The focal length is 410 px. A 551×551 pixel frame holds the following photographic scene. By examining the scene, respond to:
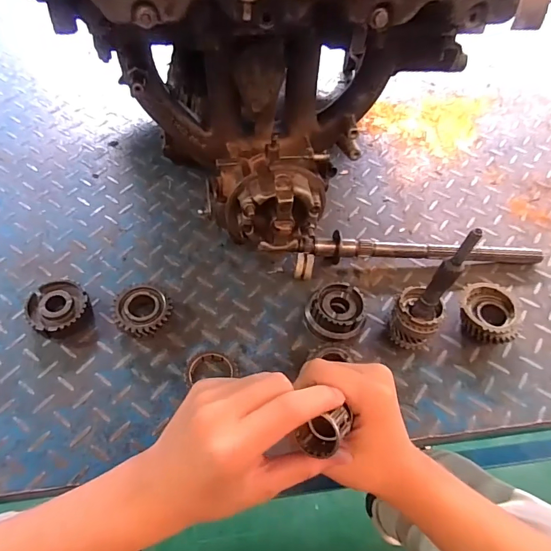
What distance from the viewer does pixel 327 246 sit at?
1.718 feet

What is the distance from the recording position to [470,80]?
0.805 meters

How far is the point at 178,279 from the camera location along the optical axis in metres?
0.509

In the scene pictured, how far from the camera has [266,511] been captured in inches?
38.35

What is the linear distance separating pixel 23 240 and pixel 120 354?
0.223 m

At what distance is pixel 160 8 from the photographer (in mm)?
313

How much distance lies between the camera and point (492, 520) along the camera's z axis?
0.280m

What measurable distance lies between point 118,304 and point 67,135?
1.193 ft

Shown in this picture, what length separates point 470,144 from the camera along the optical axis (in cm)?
70.1

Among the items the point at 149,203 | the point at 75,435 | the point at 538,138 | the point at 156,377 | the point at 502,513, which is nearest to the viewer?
the point at 502,513

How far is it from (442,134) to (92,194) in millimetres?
565

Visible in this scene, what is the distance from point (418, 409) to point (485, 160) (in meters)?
0.440

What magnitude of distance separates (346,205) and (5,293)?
0.470 metres

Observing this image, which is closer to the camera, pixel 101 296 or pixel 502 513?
pixel 502 513

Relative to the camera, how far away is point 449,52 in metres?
0.486

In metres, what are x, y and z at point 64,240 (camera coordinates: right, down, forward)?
(-0.282, -0.046, 0.530)

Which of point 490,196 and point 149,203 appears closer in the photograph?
point 149,203

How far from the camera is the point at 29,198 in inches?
22.36

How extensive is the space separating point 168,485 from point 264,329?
0.253 meters

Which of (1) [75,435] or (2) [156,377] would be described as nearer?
(1) [75,435]

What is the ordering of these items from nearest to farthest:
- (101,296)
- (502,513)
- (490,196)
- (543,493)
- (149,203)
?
(502,513) → (101,296) → (149,203) → (490,196) → (543,493)

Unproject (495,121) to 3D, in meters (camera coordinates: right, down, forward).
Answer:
(0.368, -0.256, 0.739)

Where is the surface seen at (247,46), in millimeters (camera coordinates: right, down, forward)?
(-30, -226, 423)
